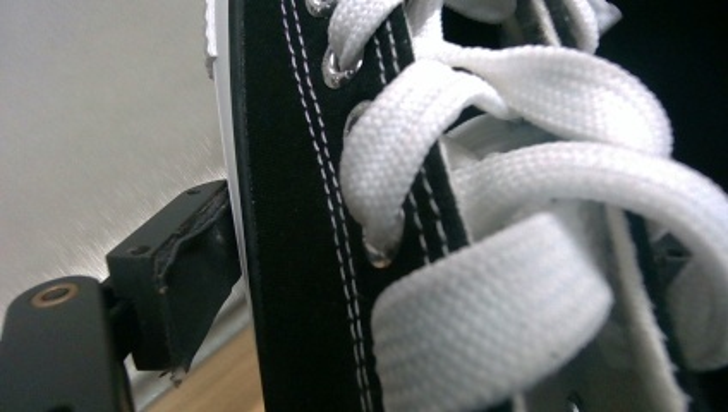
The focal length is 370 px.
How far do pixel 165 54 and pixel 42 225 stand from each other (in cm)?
19.2

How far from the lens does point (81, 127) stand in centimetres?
32.5

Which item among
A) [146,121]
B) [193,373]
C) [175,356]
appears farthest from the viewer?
[146,121]

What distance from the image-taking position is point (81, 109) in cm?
33.0

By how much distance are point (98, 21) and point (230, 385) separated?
0.363m

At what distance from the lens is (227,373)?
0.297 meters

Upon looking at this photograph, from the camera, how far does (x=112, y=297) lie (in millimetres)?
70

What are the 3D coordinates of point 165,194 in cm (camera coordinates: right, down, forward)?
(-17.4, -1.0, 32.6)

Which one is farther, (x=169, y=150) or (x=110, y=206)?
(x=169, y=150)

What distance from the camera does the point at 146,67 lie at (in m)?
0.359

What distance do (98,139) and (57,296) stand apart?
32.4 centimetres

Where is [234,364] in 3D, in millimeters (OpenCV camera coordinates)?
(-105, 128, 300)

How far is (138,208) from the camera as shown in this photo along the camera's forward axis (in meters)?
0.316

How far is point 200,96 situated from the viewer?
365mm

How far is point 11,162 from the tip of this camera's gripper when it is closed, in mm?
352

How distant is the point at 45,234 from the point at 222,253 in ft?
0.976

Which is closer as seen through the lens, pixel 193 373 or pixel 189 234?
pixel 189 234

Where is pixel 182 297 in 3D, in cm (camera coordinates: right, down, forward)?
(-3.7, 1.9, 7.6)

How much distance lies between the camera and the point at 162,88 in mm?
357

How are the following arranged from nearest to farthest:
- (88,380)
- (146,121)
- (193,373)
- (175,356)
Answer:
(88,380)
(175,356)
(193,373)
(146,121)

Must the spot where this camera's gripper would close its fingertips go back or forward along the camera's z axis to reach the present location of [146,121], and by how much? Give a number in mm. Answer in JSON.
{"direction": "forward", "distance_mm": 235}

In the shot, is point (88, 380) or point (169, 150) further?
point (169, 150)

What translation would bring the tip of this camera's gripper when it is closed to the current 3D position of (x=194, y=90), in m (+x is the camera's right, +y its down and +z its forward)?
(-0.172, -0.110, 0.258)

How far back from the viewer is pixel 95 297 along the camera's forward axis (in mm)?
66

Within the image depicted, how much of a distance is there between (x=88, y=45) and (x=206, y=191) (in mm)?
368

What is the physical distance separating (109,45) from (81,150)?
0.112m

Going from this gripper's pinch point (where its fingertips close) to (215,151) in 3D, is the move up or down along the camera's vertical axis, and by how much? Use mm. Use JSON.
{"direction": "up", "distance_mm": 47}
